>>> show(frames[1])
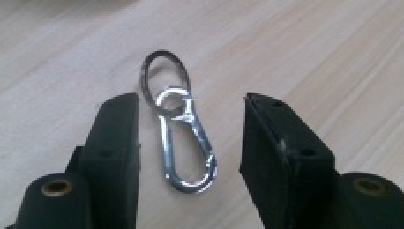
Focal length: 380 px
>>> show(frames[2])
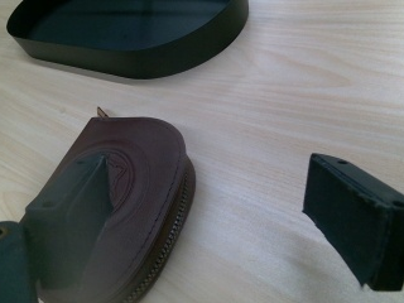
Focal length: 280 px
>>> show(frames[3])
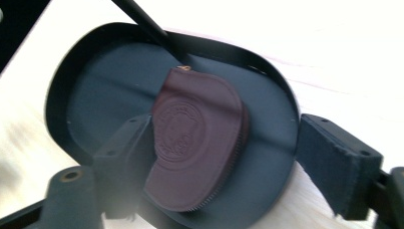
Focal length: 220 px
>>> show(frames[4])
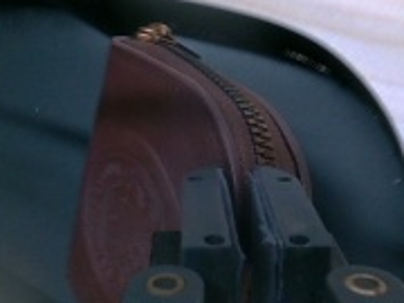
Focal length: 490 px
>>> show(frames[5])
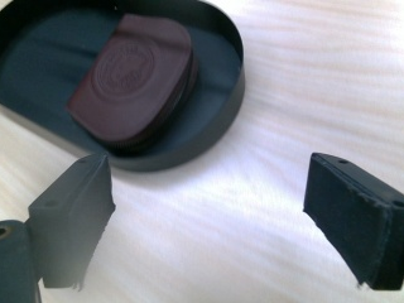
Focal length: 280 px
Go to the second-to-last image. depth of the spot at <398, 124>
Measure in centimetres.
17 centimetres
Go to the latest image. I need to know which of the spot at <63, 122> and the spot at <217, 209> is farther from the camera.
the spot at <63, 122>
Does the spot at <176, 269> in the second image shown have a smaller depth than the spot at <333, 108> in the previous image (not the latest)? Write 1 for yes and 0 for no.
1
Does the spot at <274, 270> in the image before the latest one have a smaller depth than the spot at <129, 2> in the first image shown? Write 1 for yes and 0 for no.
1
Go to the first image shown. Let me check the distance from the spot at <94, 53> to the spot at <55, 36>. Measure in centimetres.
2 centimetres
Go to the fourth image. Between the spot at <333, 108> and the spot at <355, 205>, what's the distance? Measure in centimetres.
4 centimetres
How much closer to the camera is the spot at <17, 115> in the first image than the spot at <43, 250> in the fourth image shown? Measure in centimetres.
7 centimetres
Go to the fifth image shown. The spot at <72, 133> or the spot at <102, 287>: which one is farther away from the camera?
the spot at <72, 133>
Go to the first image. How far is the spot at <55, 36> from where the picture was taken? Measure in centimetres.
17 centimetres
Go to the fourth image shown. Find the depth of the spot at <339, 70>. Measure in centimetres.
17 centimetres
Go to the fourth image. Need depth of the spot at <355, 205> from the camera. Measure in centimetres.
17 centimetres
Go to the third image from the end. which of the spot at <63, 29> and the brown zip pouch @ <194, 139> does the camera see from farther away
the spot at <63, 29>
